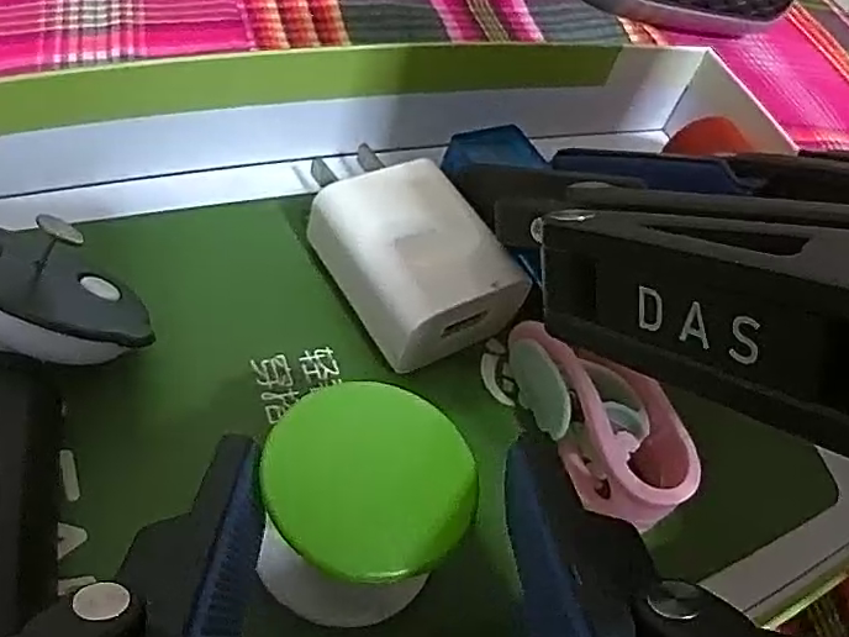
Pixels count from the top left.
1. To help someone find the green lid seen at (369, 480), should I tell them to look right of the pink clip in the image?
no
2. If the green lid were moved slightly leftward in the frame, would it get farther from the pink clip in the image?
yes
